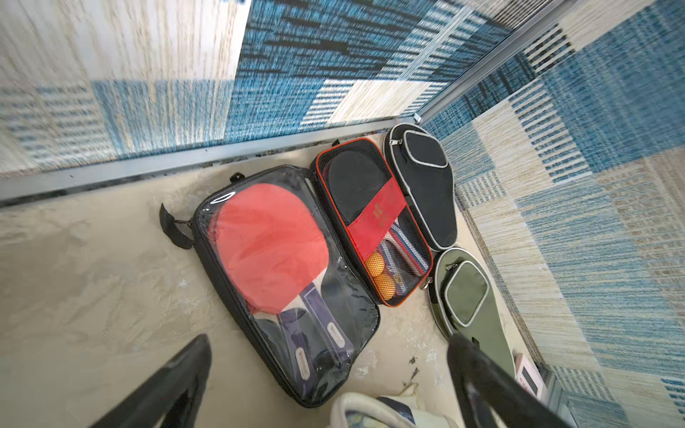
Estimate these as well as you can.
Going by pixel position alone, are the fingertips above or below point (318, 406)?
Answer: Above
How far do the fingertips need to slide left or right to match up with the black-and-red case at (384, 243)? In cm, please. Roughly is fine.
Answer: 9 cm right
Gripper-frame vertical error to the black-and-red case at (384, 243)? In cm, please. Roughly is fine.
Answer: 14 cm down
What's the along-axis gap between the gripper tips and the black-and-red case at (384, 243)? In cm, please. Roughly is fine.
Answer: Approximately 27 cm
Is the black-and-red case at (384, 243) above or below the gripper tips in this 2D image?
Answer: Above
